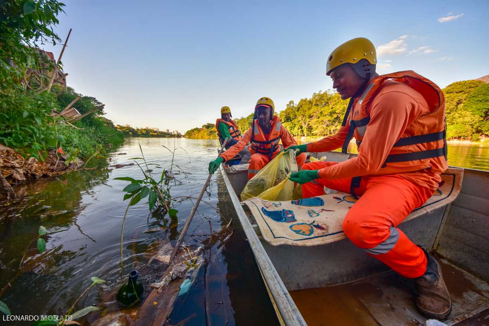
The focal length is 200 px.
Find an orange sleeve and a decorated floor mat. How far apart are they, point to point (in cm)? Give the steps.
Orange sleeve: at (377, 135), depth ≈ 84.4 cm
Decorated floor mat: at (329, 213), depth ≈ 97.3 cm
Gap across the image ≈ 38.2 cm
Depth gap = 97.3 − 84.4 = 12.9 cm
Distance = √(gap across the image² + depth gap²) = √(38.2² + 12.9²) = 40.3 cm
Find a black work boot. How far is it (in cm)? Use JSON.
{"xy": [432, 291], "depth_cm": 81.6}
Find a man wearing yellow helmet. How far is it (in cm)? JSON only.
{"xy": [386, 163], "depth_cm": 93.8}
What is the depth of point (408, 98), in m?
0.83
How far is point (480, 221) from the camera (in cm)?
101.3
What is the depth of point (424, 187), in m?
0.89
